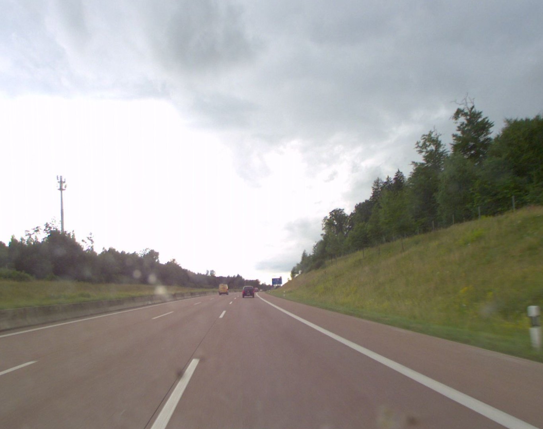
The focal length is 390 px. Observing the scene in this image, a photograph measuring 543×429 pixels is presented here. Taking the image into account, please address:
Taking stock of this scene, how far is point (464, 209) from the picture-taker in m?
49.3

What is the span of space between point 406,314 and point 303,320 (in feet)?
17.6

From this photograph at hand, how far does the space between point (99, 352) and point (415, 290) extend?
66.6ft

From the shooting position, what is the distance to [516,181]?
42715mm

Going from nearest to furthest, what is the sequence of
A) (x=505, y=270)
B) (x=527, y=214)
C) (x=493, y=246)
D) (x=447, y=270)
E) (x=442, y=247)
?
(x=505, y=270) < (x=447, y=270) < (x=493, y=246) < (x=527, y=214) < (x=442, y=247)

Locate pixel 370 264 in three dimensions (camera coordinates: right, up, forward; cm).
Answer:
(1180, -623, 4861)

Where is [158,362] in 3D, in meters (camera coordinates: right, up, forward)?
(-2.33, -2.97, 7.30)

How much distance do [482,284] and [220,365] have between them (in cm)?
1586

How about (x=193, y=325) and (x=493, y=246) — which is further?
(x=493, y=246)

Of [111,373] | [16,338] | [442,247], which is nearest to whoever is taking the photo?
[111,373]

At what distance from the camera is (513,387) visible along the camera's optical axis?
19.0 ft

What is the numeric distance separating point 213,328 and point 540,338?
9824mm

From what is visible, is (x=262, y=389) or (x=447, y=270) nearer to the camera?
(x=262, y=389)

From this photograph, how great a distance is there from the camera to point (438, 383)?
19.6 ft

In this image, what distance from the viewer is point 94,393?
4.95 metres

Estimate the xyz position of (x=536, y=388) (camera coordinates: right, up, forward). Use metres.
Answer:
(3.77, -2.50, 5.73)

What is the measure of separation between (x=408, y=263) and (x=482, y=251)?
776 cm

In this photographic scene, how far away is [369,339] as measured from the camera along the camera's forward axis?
10.9 m

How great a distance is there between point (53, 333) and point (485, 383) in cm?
1262

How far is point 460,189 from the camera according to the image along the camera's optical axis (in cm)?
5177

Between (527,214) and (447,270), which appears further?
(527,214)

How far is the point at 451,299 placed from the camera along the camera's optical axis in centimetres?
1893

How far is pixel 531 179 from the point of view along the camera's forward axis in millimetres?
42922
